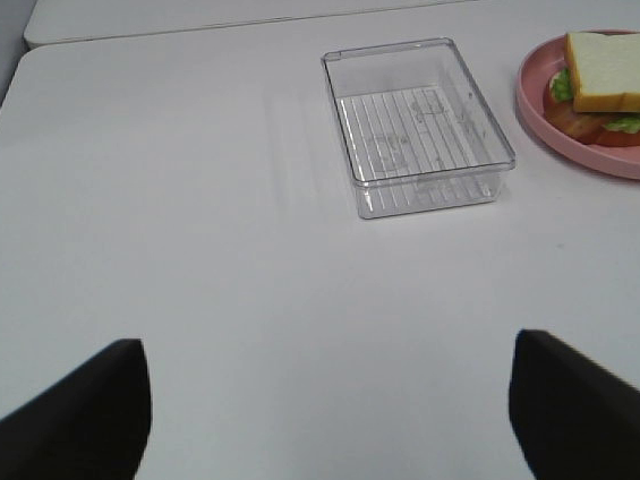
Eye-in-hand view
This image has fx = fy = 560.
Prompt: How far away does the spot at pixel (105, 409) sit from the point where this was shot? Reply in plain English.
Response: The camera is 9.9 centimeters from the spot at pixel (105, 409).

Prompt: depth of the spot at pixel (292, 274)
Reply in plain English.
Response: Around 43.7 centimeters.

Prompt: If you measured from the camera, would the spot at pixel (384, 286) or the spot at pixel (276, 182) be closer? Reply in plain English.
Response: The spot at pixel (384, 286).

